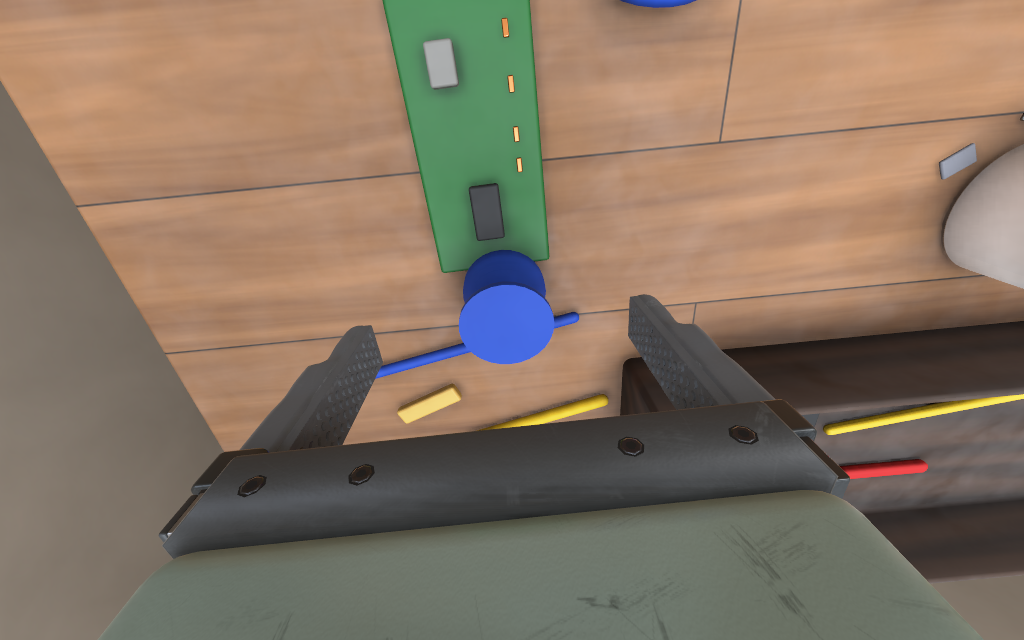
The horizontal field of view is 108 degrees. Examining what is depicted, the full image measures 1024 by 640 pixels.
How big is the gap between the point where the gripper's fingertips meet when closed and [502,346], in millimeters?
110

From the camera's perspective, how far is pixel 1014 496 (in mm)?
452

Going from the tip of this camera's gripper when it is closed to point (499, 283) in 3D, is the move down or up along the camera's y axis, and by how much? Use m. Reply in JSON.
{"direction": "up", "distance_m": 0.029}

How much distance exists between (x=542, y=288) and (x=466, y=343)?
77 mm

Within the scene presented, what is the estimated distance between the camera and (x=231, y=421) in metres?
0.372

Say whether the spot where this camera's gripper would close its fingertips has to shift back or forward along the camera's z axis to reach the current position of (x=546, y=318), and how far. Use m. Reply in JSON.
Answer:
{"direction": "forward", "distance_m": 0.097}

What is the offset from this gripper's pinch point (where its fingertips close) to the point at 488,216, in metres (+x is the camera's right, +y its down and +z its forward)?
(-0.013, -0.082, 0.113)

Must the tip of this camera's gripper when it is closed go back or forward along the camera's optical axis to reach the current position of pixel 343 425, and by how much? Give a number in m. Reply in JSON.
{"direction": "back", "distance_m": 0.039}

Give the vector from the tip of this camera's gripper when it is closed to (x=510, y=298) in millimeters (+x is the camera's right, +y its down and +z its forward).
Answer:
(3, -19, 87)

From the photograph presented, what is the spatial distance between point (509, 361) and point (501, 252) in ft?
0.280

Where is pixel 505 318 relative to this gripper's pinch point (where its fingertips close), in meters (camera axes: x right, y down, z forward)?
(0.000, -0.006, 0.096)

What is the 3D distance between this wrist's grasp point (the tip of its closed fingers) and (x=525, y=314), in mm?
96

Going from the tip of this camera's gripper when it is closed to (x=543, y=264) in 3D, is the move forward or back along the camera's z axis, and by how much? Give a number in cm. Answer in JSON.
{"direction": "forward", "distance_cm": 14.6}

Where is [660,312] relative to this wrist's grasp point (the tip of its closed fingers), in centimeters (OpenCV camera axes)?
(6.1, -0.7, -2.3)

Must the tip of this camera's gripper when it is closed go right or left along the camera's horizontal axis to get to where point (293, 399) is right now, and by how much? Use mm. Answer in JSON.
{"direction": "left", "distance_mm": 64}

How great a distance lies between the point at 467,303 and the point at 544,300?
0.052 m

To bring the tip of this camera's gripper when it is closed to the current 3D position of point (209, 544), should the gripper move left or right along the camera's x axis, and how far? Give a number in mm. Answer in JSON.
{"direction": "left", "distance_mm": 45}

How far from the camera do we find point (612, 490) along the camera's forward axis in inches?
2.39

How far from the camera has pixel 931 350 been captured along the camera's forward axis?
0.321 meters

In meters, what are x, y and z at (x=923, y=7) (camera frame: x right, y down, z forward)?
(0.267, -0.203, 0.241)
